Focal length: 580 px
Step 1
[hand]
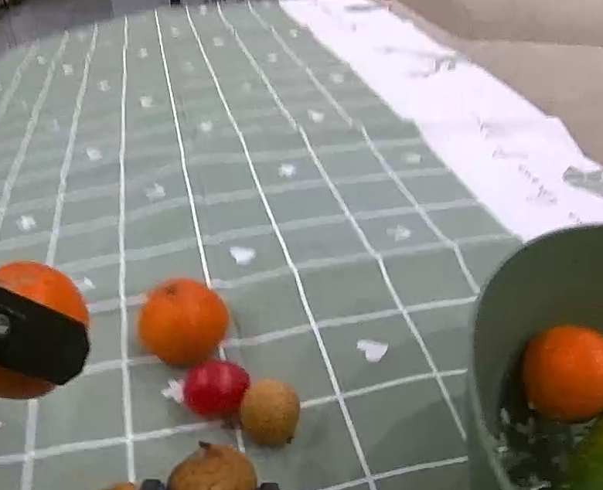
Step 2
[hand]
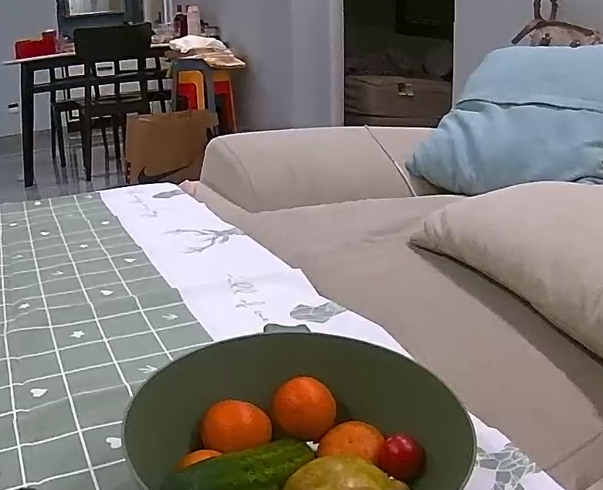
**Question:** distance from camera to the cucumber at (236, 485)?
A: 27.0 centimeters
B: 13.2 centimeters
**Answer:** A

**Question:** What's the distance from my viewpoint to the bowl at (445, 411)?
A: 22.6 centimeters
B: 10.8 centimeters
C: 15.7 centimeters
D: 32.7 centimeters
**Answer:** D

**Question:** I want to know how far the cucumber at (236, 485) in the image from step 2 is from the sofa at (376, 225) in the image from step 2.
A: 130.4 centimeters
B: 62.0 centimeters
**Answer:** B

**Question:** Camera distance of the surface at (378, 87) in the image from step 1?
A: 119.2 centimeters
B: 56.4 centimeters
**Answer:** B

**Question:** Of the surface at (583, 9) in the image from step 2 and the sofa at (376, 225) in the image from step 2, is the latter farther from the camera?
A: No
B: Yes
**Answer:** A

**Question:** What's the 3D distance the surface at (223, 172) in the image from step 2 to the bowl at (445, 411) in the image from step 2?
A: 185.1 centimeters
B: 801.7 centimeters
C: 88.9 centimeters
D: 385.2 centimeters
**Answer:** C

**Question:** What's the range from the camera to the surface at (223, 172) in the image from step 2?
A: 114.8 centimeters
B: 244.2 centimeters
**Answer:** A

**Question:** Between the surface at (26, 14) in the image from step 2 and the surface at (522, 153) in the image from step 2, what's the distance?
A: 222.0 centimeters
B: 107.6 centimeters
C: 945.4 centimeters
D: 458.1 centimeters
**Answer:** D

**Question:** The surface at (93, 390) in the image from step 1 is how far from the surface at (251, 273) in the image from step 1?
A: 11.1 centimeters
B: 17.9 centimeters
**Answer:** A

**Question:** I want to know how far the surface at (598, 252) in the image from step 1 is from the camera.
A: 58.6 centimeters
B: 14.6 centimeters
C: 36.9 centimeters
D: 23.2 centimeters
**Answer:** D

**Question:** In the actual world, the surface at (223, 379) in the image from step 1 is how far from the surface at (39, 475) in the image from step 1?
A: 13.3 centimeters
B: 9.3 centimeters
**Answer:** B

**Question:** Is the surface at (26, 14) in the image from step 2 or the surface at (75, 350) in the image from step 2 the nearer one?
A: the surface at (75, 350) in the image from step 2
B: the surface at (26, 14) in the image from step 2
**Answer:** A

